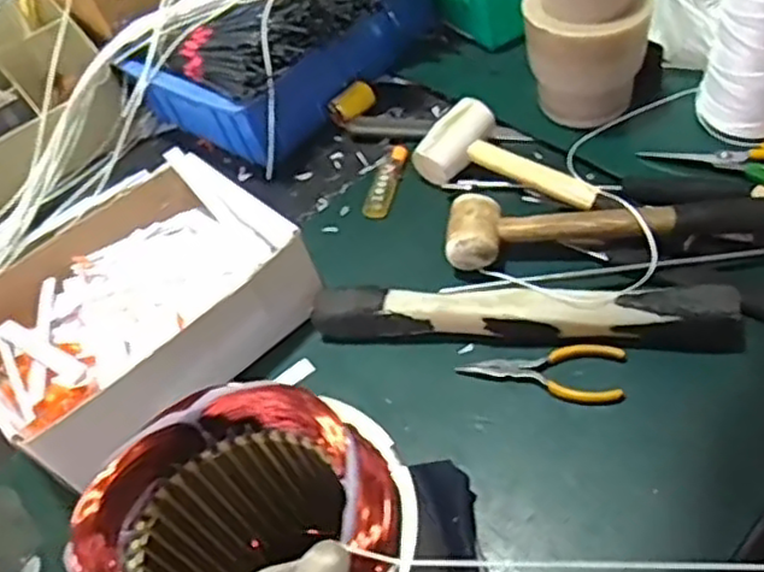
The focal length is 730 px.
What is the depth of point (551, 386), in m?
0.536
